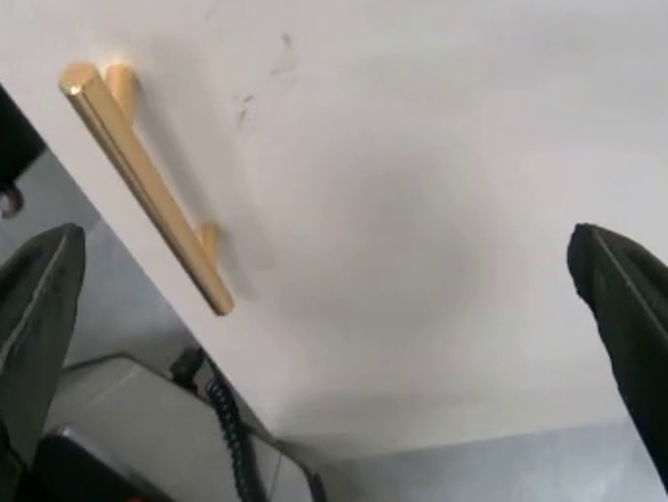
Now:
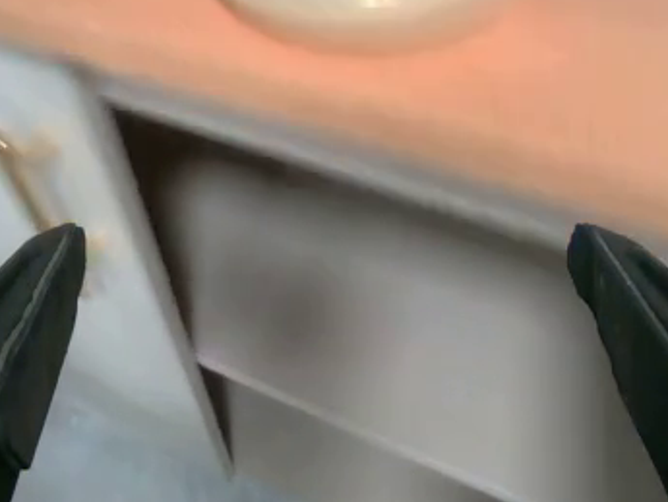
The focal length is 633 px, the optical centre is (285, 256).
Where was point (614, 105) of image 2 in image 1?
out of view
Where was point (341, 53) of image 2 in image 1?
out of view
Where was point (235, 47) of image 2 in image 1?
out of view
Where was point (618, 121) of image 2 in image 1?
out of view
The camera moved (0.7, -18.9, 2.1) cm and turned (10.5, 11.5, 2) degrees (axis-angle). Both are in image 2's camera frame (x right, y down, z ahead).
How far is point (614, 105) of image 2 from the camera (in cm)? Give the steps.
Same point in image 1: out of view, so can't triangulate
Depth by eye ≈ 24.1 cm
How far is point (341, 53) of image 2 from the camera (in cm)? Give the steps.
Same point in image 1: out of view, so can't triangulate
Depth by eye ≈ 26.7 cm
